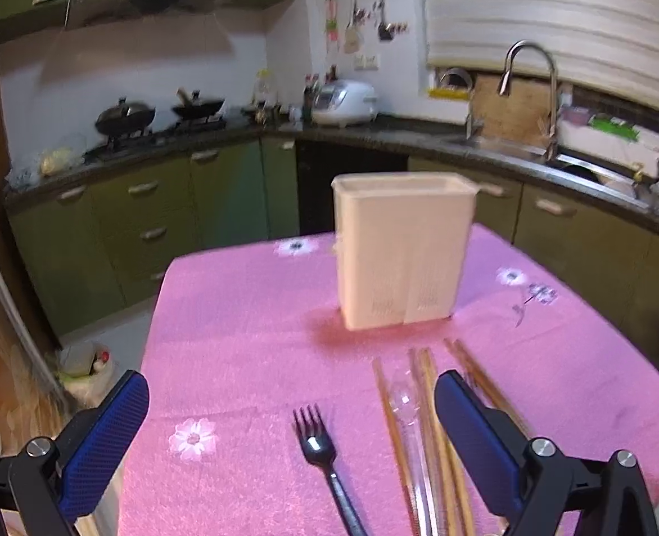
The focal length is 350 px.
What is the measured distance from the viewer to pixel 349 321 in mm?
376

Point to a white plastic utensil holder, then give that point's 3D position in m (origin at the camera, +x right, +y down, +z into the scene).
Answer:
(401, 253), at (0.072, -0.014, 0.339)

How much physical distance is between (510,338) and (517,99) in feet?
4.131

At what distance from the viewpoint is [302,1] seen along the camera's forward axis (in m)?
1.633

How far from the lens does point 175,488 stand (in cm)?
20.5

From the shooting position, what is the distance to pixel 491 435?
2.97 inches

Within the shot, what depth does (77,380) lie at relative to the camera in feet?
2.998

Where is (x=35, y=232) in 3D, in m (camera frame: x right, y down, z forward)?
(-1.189, -0.158, 1.033)

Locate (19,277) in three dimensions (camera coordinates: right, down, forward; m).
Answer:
(-1.309, 0.027, 1.037)

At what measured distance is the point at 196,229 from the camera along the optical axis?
5.241 ft

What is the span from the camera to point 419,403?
0.949 ft

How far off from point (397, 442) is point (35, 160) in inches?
69.17

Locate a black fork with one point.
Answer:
(339, 490)

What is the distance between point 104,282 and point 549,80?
2152mm

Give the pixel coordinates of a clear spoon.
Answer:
(412,439)

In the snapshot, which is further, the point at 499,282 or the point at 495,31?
the point at 495,31

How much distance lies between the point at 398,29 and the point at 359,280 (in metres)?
1.655

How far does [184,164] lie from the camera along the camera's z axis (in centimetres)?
143.3

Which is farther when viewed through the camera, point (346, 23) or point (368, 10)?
point (346, 23)
